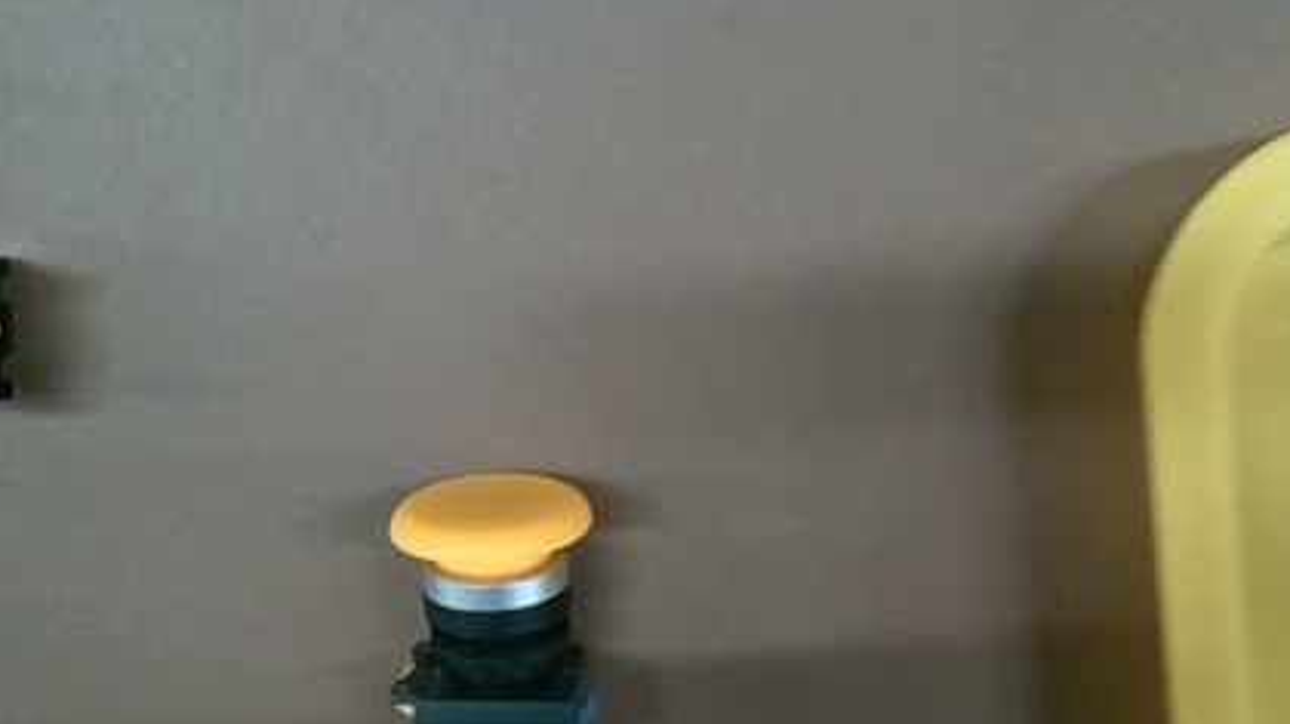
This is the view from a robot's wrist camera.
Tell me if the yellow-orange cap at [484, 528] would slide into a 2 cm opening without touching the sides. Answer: No
